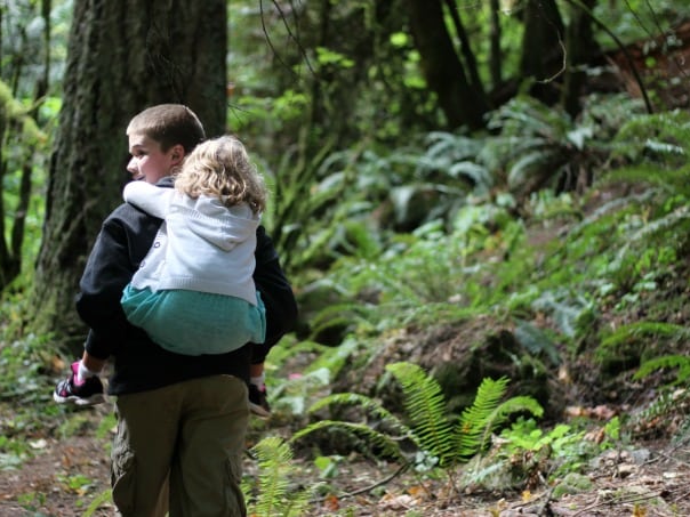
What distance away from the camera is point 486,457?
324 inches

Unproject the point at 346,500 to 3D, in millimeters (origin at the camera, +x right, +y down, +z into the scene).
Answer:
(9, 1217, 8242)

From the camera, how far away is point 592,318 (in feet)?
36.9

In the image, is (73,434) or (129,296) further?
(73,434)

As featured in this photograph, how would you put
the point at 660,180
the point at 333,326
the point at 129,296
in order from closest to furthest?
the point at 129,296
the point at 660,180
the point at 333,326

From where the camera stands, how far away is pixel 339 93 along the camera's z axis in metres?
23.2

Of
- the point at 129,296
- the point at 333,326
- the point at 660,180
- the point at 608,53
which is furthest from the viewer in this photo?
the point at 608,53

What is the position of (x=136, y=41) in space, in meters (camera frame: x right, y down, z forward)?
(-1.40, -1.45, 10.97)

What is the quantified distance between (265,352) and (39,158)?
434 inches

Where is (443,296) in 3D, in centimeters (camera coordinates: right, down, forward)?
(86, 33, 1426)

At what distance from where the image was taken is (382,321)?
43.6ft

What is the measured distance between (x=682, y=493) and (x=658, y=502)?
8.5 inches

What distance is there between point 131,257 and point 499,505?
253 centimetres

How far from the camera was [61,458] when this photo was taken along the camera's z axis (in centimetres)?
922

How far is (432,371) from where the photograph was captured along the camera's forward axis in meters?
10.2

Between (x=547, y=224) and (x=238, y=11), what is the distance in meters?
8.74

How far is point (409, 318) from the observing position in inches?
467

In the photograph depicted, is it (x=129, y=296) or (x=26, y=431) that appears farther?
(x=26, y=431)

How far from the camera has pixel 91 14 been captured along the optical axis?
1117 cm

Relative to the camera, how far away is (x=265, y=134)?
27023 millimetres

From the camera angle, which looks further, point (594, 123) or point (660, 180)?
point (594, 123)

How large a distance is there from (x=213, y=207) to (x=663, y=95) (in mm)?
14857

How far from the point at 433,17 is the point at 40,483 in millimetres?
13792
